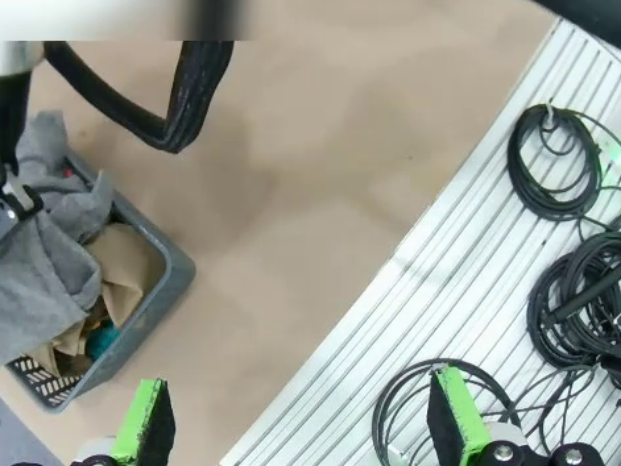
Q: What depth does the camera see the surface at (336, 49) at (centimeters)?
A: 57.4 cm
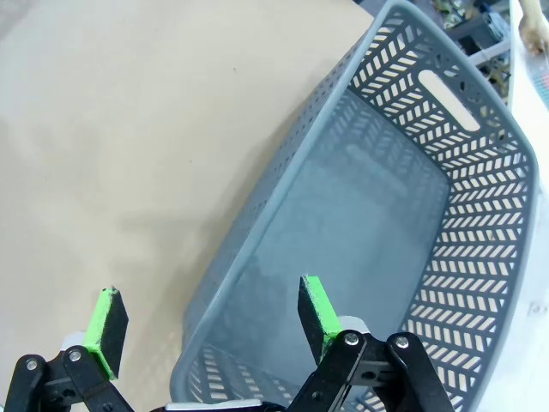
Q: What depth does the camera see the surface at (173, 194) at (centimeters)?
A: 23.8 cm
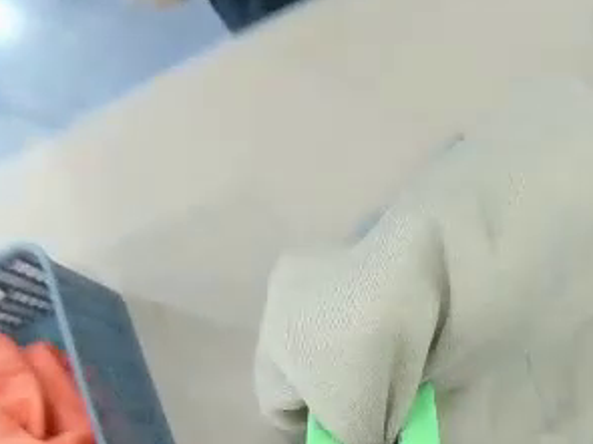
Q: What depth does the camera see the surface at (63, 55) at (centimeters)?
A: 168.5 cm
